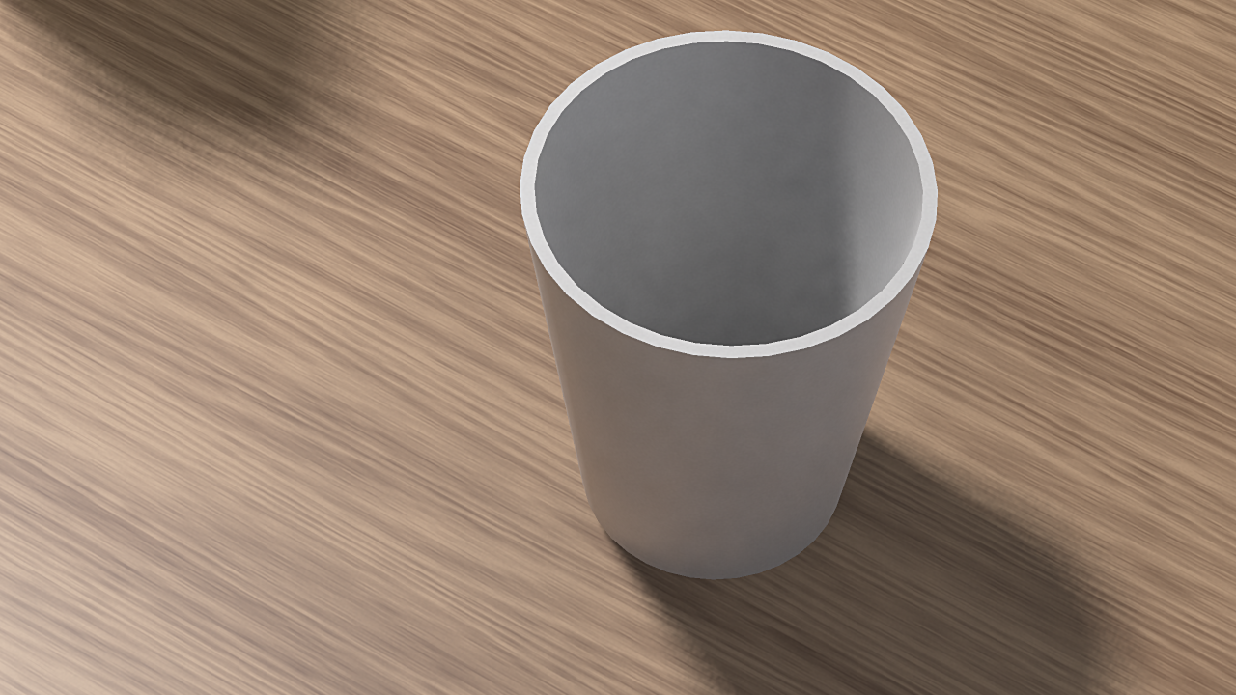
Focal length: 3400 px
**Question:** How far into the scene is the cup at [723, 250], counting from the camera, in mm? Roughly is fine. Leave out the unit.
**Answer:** 767

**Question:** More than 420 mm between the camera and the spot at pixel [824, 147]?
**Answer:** Yes.

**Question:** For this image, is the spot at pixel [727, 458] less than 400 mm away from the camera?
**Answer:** No.

